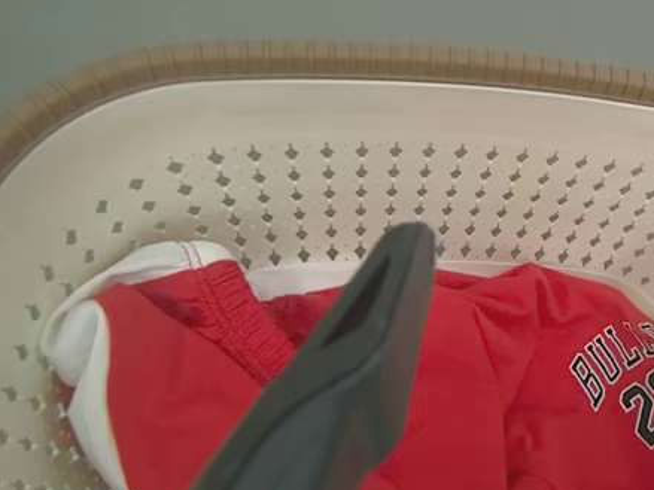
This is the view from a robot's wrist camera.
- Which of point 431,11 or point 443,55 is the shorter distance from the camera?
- Point 443,55.
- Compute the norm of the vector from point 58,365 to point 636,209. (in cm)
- 22.4 centimeters.
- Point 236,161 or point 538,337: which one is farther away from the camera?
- Point 538,337.
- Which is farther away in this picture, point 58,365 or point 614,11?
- Point 614,11.
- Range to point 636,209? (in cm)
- 29.9 centimeters.
